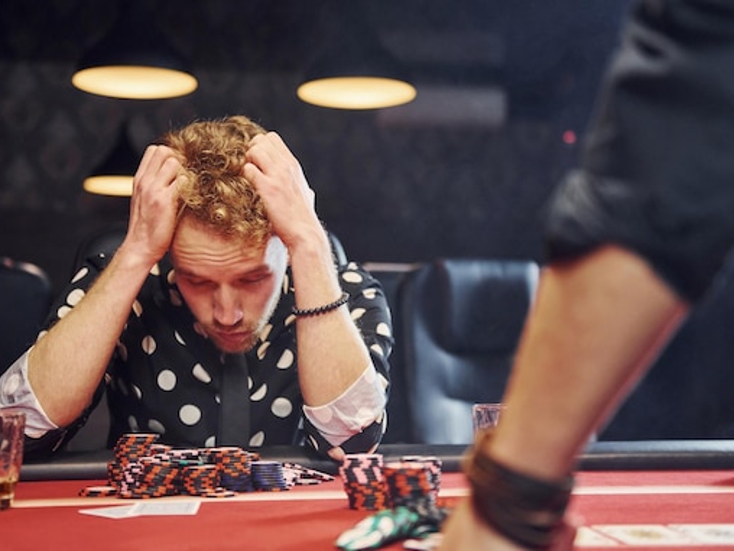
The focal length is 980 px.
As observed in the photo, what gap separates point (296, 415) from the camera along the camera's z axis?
2256 mm

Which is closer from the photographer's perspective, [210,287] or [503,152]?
[210,287]

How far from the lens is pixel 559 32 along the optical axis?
637 cm

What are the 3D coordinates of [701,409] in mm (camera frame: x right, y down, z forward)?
(1780, 716, 5267)

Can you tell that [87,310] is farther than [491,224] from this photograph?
No

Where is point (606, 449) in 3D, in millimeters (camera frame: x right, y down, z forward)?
(439, 318, 1810)

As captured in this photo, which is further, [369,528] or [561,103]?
[561,103]

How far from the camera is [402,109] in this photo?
6439 millimetres

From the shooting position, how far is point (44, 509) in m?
1.30

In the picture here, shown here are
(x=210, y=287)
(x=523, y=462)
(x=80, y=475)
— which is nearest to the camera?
(x=523, y=462)

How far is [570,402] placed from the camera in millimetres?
533

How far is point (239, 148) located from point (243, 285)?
11.8 inches

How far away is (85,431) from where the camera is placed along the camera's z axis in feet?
12.0

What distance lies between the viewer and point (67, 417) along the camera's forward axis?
189 cm

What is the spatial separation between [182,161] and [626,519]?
1253mm

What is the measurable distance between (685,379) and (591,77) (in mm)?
2140

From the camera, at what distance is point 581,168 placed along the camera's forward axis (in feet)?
1.80

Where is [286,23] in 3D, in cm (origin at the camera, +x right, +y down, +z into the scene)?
(-53, -167, 648)

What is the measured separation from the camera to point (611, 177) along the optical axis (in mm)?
524

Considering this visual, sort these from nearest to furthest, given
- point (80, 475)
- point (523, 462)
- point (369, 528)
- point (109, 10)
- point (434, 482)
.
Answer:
point (523, 462) → point (369, 528) → point (434, 482) → point (80, 475) → point (109, 10)

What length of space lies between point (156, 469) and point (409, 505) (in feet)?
1.56

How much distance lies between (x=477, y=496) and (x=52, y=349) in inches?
58.2

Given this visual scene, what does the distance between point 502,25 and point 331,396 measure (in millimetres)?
5206
